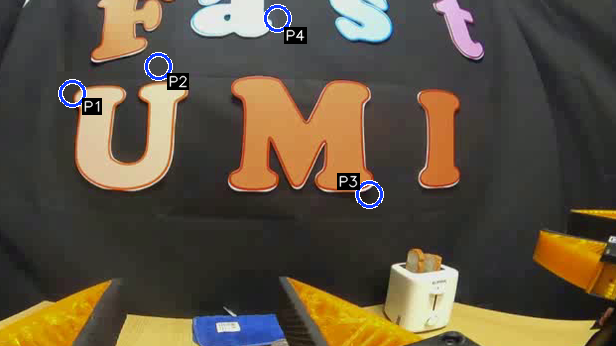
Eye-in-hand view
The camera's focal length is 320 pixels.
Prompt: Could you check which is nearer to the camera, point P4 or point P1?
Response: point P1

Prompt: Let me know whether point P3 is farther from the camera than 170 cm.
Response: no

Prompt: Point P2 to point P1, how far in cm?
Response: 26.2 cm

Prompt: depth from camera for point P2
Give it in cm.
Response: 72.0 cm

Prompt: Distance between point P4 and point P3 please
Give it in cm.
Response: 59.8 cm

